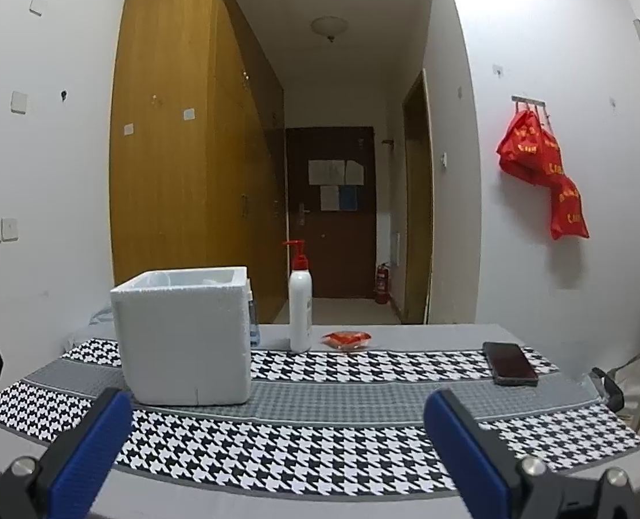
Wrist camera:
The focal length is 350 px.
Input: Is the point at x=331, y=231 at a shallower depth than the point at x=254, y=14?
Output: no
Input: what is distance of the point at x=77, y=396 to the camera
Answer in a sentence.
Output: The point at x=77, y=396 has a depth from the camera of 1.3 ft.
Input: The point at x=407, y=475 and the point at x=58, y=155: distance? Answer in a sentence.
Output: Taking depth into account, the point at x=407, y=475 and the point at x=58, y=155 are 5.6 ft apart.
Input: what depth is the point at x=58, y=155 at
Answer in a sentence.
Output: The z-distance from the camera to the point at x=58, y=155 is 4.0 ft.
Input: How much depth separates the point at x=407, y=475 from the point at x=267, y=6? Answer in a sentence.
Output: The point at x=267, y=6 is more remote from the camera than the point at x=407, y=475 by 5.9 ft.
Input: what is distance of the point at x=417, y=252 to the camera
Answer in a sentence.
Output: The distance from the camera to the point at x=417, y=252 is 10.0 ft.
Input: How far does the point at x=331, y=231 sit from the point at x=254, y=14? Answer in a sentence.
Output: Going straight from the point at x=254, y=14 to the point at x=331, y=231 covers 8.5 ft.
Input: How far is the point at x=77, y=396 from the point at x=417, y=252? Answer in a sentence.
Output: Between the point at x=77, y=396 and the point at x=417, y=252, the distance is 9.6 ft.
